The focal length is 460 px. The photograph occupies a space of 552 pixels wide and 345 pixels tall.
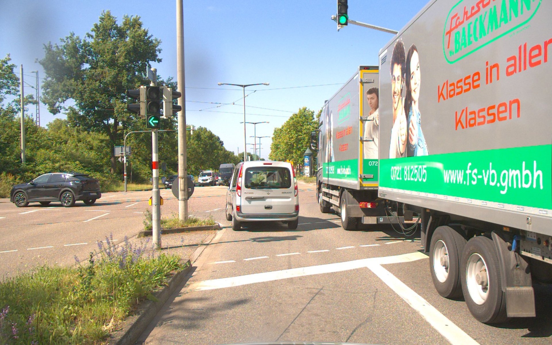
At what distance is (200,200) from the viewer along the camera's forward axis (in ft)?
82.5

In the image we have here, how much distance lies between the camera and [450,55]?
545 centimetres

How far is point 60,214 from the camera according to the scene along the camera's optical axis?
19304mm

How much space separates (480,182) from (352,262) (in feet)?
11.6

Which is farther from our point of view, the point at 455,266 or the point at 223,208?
the point at 223,208

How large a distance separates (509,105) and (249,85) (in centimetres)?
4520

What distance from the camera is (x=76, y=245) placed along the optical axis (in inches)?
414

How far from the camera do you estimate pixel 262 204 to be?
11786 millimetres

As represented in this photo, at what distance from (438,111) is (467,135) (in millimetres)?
826

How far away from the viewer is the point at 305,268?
7.35m

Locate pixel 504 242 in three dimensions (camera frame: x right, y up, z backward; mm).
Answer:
(2197, -685, -4561)

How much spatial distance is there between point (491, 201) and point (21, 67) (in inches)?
1597

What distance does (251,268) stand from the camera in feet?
24.4

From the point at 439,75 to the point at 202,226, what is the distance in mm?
8043

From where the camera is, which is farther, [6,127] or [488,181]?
[6,127]

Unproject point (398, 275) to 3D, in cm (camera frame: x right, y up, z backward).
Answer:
(176, -150, -689)

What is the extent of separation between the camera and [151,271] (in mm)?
5861

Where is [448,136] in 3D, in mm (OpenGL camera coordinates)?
(1978, 372, -5485)

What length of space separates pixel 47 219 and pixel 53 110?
1755 inches

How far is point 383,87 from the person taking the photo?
397 inches

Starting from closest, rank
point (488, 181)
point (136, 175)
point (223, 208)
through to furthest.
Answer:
point (488, 181) < point (223, 208) < point (136, 175)

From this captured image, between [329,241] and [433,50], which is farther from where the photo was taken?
[329,241]

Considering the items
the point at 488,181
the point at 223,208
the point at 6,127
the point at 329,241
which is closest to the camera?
the point at 488,181
